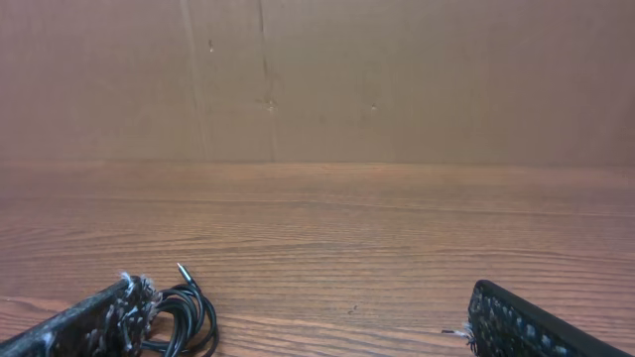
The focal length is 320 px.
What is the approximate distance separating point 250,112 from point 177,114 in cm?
15.2

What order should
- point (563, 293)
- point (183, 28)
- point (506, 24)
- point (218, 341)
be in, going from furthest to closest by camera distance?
1. point (183, 28)
2. point (506, 24)
3. point (563, 293)
4. point (218, 341)

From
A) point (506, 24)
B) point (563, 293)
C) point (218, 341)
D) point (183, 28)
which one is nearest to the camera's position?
point (218, 341)

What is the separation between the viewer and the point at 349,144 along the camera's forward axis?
24.24 inches

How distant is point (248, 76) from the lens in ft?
1.933

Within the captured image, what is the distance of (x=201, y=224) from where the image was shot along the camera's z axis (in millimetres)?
457

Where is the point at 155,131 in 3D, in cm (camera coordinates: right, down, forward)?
(-32.8, -9.4, 66.0)

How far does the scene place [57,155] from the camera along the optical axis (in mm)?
719

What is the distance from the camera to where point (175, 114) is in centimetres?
63.9

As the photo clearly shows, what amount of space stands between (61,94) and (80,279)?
475 mm

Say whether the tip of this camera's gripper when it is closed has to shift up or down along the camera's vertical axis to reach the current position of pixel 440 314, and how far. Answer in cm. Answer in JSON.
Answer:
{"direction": "down", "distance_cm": 9.5}

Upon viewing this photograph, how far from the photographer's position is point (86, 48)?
1.985 feet

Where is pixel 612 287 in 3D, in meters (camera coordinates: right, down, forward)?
(0.299, 0.111, 0.321)

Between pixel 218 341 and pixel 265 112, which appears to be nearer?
pixel 218 341

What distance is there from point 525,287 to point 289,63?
18.66 inches

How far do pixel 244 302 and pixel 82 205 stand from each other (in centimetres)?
37.4

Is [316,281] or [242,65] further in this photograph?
[242,65]

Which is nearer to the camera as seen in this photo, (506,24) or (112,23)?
(506,24)

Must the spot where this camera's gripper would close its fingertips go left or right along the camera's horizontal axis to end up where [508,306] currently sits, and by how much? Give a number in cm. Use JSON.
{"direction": "right", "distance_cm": 4.7}

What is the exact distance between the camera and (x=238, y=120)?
627 mm

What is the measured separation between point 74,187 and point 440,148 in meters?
0.676

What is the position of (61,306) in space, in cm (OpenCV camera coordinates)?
(-26.3, 13.5, 33.0)

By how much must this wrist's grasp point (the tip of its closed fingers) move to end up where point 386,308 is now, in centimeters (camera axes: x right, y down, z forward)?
(6.9, 9.3, 21.5)

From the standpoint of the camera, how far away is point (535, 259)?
1.185 ft

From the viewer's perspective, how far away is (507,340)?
0.079 m

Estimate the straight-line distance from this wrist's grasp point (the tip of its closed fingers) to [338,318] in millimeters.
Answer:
232

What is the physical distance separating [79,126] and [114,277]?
0.467 meters
